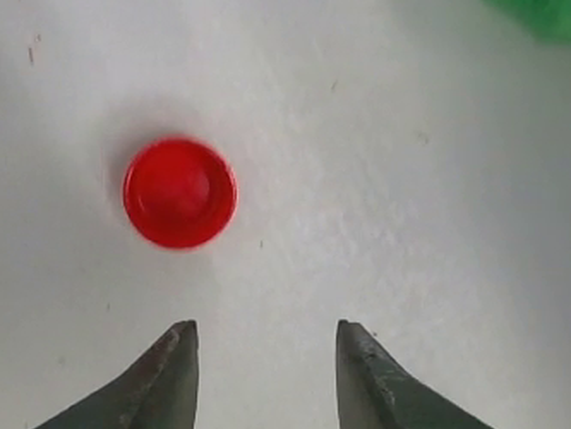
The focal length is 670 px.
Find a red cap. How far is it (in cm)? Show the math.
Position in the image: (177, 186)
Edge pixels: (124, 193), (235, 193)
Size in the image = 235 - 124 = 111 px
Real size: about 3.3 cm
Depth = focal length * real size / size in the image = 670 * 3.3 / 111 = 19.9 cm
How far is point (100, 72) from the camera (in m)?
0.191
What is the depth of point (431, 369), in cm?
24.0
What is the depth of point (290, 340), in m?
0.225
